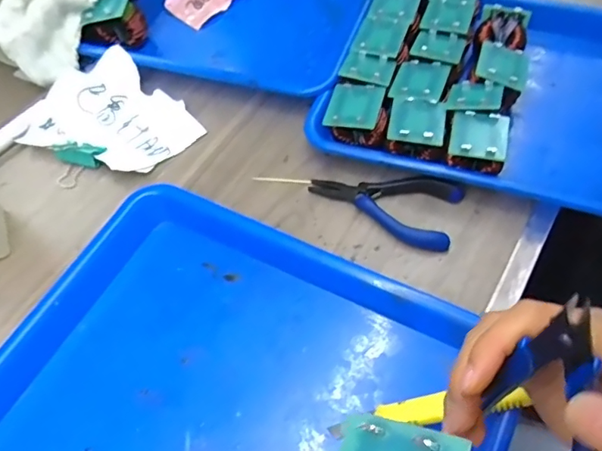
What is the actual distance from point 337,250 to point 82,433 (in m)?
0.222

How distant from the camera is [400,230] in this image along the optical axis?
15.85 inches

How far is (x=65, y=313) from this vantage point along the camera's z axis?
1.296 ft

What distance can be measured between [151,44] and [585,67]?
1.517ft

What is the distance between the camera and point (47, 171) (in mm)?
496

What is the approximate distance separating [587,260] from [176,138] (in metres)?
0.508

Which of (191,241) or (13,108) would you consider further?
(13,108)

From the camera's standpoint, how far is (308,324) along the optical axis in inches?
14.92

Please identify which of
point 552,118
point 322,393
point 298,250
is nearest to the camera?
point 322,393

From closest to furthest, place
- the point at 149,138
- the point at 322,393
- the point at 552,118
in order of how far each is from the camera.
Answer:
the point at 322,393
the point at 552,118
the point at 149,138

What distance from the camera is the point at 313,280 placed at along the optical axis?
1.279 feet

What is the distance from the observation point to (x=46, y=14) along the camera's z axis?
51.9 centimetres

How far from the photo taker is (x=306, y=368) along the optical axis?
1.193ft

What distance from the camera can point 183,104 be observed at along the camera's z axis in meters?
0.510

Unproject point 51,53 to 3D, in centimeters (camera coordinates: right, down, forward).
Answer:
(-24.0, -16.7, 53.7)

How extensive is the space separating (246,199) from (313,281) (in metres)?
0.106

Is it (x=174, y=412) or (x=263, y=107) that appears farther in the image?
(x=263, y=107)

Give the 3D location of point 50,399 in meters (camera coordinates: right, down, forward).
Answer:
(-0.172, 0.122, 0.375)

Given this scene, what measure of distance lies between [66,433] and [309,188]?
253 mm

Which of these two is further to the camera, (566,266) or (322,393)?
(566,266)

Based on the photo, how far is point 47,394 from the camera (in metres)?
0.377

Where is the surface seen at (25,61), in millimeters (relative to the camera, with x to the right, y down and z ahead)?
(-260, -156, 530)

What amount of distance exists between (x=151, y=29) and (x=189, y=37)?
0.044m
